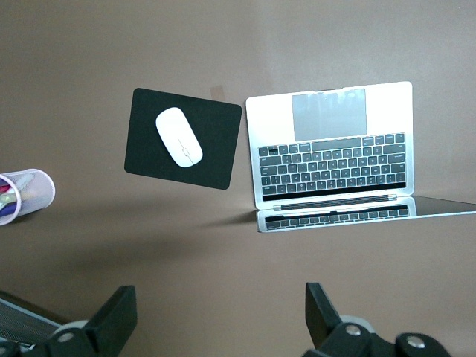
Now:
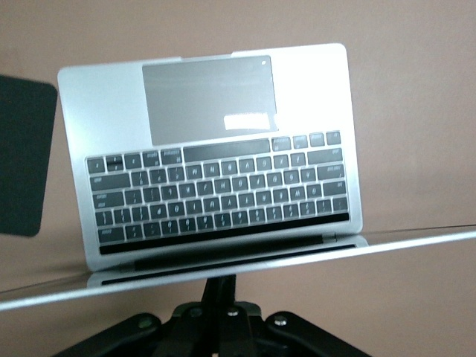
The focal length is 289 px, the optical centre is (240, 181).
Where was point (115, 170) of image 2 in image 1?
[273, 154]
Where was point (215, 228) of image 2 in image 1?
[326, 188]
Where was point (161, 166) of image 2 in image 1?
[298, 152]
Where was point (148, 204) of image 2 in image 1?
[290, 174]
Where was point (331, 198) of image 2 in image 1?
[395, 173]
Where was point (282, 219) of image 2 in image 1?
[366, 184]
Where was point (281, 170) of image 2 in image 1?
[367, 156]
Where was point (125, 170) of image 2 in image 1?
[279, 154]
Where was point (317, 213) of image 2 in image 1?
[386, 182]
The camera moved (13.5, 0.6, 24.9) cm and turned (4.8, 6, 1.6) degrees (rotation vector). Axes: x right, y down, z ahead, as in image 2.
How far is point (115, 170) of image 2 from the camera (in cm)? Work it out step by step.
Match in image 1: (273, 154)
Lens distortion: small
Without the rotation = (273, 154) rotated by (-4.8, -6, -1.6) degrees = (242, 178)
Disparity in x = 242 − 115 = 127 px
Pixels from centre = 242 − 240 = 2 px
Depth = (focal length × move right − pixels from centre × move ahead) ÷ disparity = (289 × 13.5 − 2 × 24.9) ÷ 127 = (3901.5 − 49.8) ÷ 127 = 3851.7 ÷ 127 = 30.3 cm
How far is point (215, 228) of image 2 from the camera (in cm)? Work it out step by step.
Match in image 1: (326, 188)
Lens distortion: small
Without the rotation = (326, 188) rotated by (-4.8, -6, -1.6) degrees = (295, 210)
Disparity in x = 295 − 215 = 80 px
Pixels from centre = 295 − 240 = 55 px
Depth = (focal length × move right − pixels from centre × move ahead) ÷ disparity = (289 × 13.5 − 55 × 24.9) ÷ 80 = (3901.5 − 1369.5) ÷ 80 = 2532 ÷ 80 = 31.6 cm
